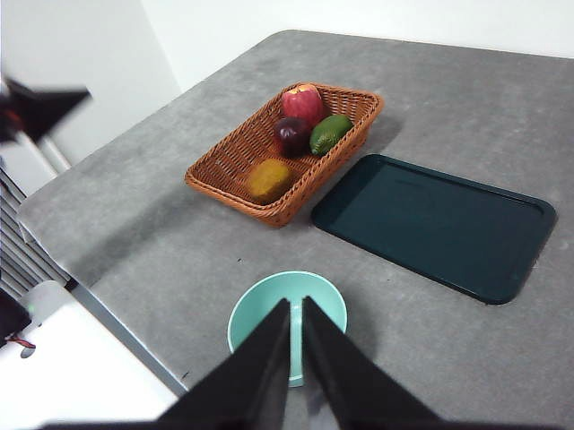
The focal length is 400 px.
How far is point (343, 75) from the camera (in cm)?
82.8
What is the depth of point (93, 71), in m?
1.42
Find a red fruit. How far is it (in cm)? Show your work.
Pixel: (301, 102)
Endpoints: (283, 109), (322, 103)
Size in pixels = sqrt((322 - 283)**2 + (109 - 103)**2) = 39 px
Physical size ~ 6.5 cm
Distance from the camera = focal length * physical size / size in pixels = 400 * 6.5 / 39 = 66.7 cm
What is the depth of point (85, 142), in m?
1.49
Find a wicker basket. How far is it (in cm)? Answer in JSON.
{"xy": [218, 175], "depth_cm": 63.4}
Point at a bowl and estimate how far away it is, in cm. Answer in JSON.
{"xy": [291, 286], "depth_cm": 43.3}
